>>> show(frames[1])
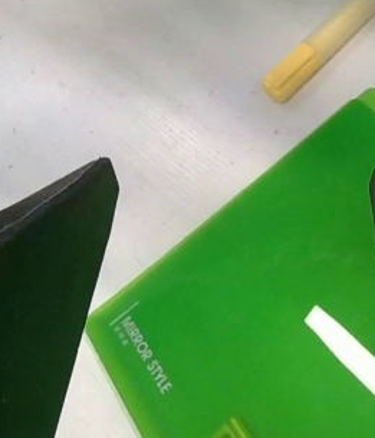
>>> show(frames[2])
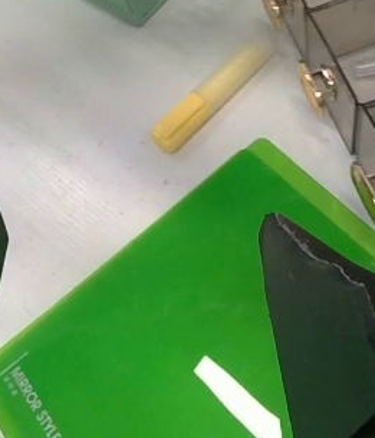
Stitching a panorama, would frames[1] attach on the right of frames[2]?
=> no
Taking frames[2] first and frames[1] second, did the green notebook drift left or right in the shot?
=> right
